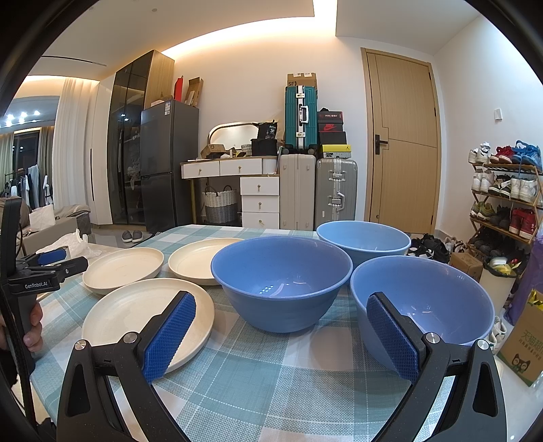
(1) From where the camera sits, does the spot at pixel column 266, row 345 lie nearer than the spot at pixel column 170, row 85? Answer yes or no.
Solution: yes
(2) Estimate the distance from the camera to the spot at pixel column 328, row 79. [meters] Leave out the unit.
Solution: 1.94
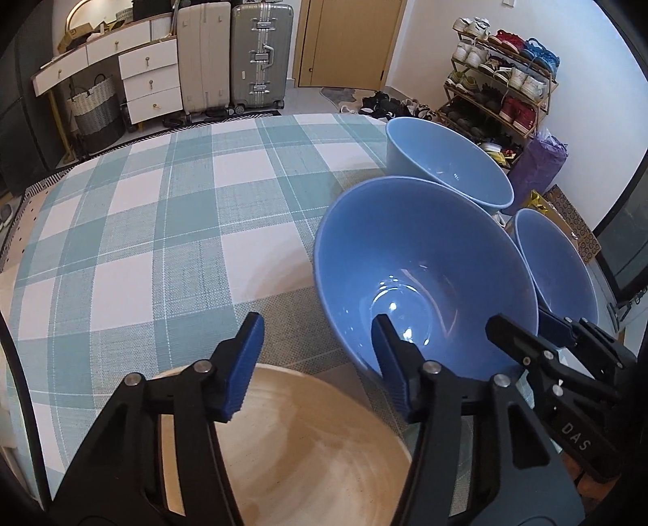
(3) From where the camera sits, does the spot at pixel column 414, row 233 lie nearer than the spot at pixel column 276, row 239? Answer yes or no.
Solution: yes
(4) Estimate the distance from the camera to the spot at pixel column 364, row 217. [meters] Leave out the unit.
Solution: 0.21
